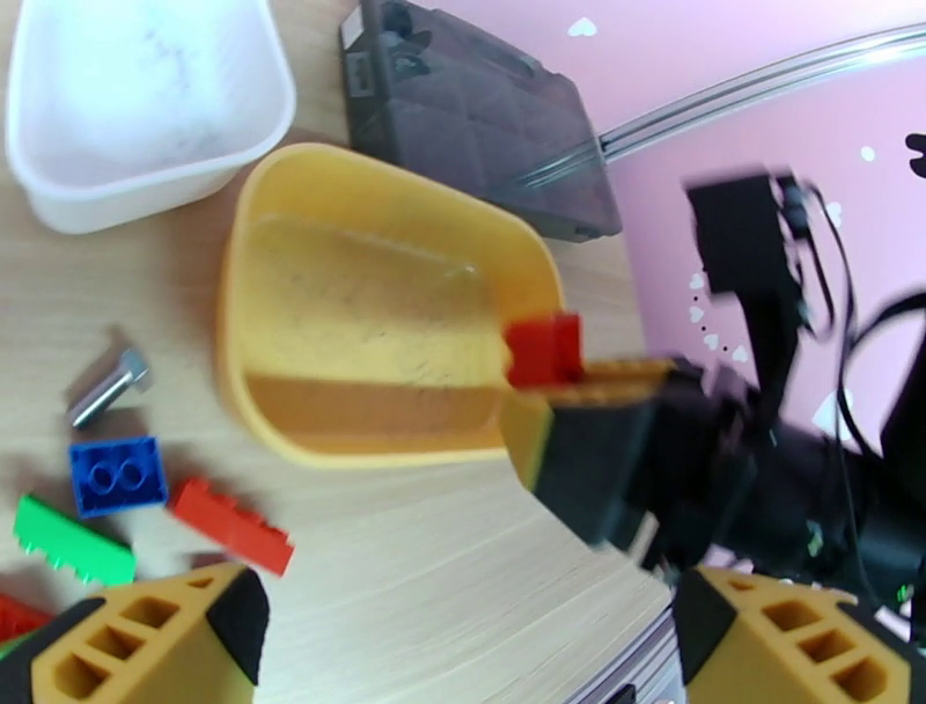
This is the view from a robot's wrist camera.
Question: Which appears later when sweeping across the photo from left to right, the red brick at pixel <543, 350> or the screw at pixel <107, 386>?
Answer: the red brick

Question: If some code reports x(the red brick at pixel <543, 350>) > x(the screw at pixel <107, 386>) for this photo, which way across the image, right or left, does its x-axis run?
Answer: right

